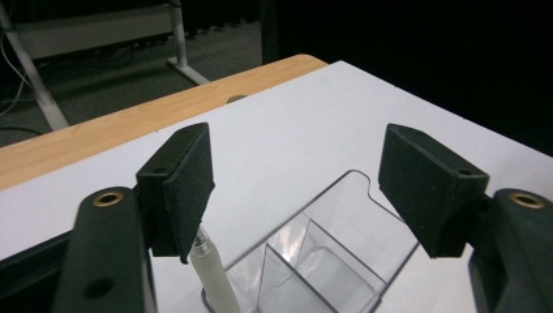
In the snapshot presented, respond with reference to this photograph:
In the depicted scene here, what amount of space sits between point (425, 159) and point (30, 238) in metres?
0.310

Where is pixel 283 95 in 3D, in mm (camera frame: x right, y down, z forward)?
(11, -99, 459)

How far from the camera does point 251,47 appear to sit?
2212 mm

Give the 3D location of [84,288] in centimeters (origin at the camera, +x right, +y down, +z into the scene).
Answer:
(-3.2, 2.2, 4.7)

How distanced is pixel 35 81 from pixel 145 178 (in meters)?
1.677

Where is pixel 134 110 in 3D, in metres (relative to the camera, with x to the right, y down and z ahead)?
(-0.211, -0.069, 0.420)

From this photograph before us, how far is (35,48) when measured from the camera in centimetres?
127.5

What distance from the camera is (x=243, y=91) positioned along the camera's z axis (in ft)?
1.605

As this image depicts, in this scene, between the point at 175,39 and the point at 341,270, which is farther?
the point at 175,39

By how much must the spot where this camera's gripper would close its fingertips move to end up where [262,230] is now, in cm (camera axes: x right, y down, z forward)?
(-1.8, 7.5, 16.5)

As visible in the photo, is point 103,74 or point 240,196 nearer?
point 240,196

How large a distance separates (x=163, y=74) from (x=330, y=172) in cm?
170.1

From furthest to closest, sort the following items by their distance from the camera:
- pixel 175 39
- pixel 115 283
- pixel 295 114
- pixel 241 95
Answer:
pixel 175 39 → pixel 241 95 → pixel 295 114 → pixel 115 283

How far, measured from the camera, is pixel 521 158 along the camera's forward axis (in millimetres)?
394

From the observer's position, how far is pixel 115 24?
1450mm

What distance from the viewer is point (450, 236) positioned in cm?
8.0

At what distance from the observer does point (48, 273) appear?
2.47 inches

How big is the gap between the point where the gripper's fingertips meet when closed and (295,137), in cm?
27.6

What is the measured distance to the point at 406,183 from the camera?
97 mm

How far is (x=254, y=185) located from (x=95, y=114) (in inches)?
56.63

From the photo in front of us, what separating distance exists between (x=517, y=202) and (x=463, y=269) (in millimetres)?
245

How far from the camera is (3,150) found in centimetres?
33.6

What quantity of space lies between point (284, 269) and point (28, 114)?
179.4cm

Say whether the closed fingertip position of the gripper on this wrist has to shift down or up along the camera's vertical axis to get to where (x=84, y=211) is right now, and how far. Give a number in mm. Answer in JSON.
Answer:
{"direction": "down", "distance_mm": 18}

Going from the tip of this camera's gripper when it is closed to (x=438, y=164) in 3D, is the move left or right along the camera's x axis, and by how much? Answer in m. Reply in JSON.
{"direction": "right", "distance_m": 0.041}

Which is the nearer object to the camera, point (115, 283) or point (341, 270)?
point (115, 283)

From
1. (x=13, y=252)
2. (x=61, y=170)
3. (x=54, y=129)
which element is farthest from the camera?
(x=54, y=129)
